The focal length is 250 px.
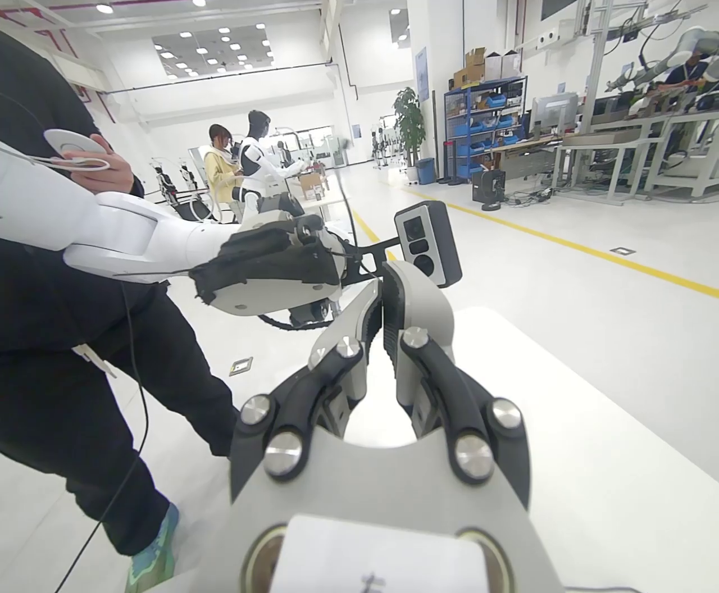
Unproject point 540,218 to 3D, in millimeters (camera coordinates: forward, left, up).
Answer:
(2883, -1840, 687)

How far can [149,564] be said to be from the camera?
77.2 centimetres

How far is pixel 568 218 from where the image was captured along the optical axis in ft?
9.006

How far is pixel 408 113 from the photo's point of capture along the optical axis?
203.01 inches

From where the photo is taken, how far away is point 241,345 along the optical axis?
183.1cm

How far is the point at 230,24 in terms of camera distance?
17.554 ft

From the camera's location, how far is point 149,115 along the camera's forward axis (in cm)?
569.0

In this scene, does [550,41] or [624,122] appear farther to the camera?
[550,41]

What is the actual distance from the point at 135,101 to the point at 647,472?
8.873 m

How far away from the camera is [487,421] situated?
0.064 meters

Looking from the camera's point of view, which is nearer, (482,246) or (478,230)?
(482,246)

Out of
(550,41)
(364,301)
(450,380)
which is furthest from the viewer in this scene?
(550,41)

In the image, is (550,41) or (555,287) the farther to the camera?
(550,41)

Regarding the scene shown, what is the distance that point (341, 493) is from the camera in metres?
0.055

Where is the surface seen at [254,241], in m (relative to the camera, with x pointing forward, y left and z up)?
(0.104, 0.053, 0.015)

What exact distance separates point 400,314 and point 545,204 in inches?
154.13

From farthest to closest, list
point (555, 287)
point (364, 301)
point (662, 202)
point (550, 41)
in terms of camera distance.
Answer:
point (550, 41) → point (662, 202) → point (555, 287) → point (364, 301)

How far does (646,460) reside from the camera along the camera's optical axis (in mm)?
341

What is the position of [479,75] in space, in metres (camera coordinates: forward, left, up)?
(4.092, -1.618, 3.312)

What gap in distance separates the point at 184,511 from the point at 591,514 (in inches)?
53.68

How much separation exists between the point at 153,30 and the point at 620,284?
892.2cm

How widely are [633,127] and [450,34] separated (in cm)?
324.7

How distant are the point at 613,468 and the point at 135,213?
0.740 metres
